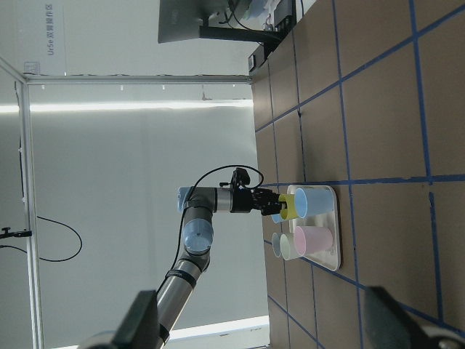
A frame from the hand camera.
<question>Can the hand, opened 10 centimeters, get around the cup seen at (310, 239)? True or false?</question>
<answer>True.</answer>
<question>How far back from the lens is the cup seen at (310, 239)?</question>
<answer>The cup seen at (310, 239) sits about 85.6 centimeters away.</answer>
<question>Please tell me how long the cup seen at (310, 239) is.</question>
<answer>It measures roughly 10.1 centimeters.</answer>
